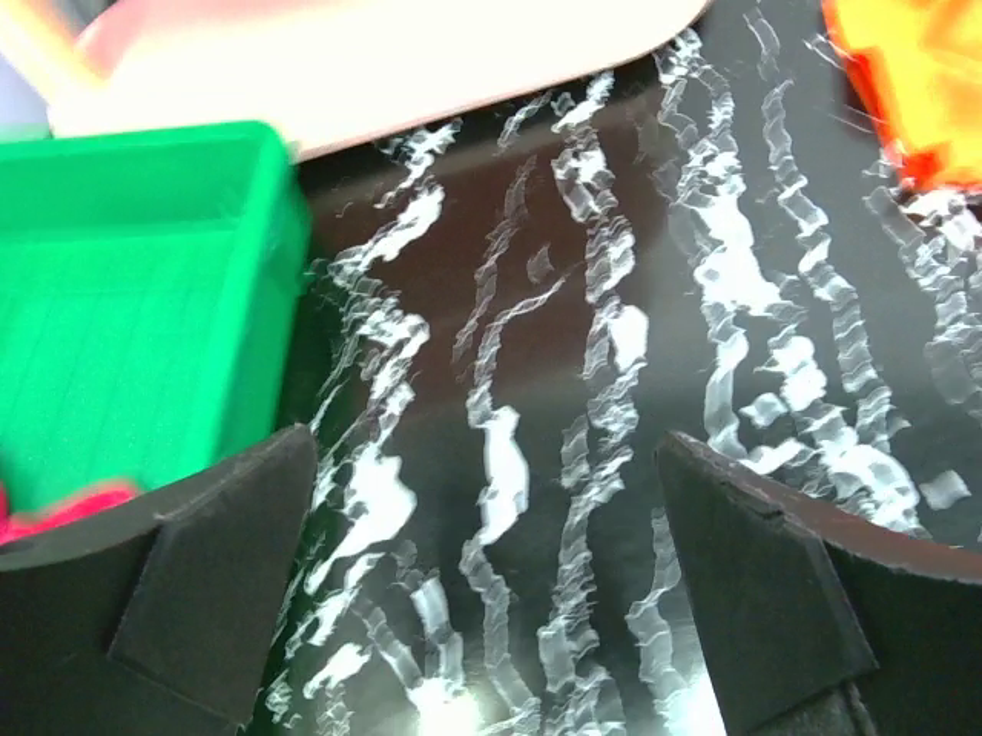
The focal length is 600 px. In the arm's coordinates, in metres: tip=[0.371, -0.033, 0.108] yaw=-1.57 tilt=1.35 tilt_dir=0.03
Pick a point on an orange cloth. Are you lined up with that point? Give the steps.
Orange cloth: pixel (912, 52)
Spot straight below the gripper: (516, 534)
Gap right in the image ≈ 0.204 m
Gap up in the image ≈ 0.231 m
Image right, in the arm's axes = (cos(yaw), sin(yaw)) = (cos(-1.57), sin(-1.57)) = (0.001, -1.000)
Image up, in the arm's axes = (-sin(yaw), cos(yaw)) = (1.000, 0.001)
Move = gap right × image right + gap up × image up = 0.204 × (0.001, -1.000) + 0.231 × (1.000, 0.001) = (0.231, -0.204) m
Target = tip + move = (0.371, -0.033) + (0.231, -0.204) = (0.602, -0.237) m
Distance to move = √(0.231² + (-0.204)²) = 0.308 m
Lined up (within 0.02 m)? 0.308 ≥ 0.02, so no
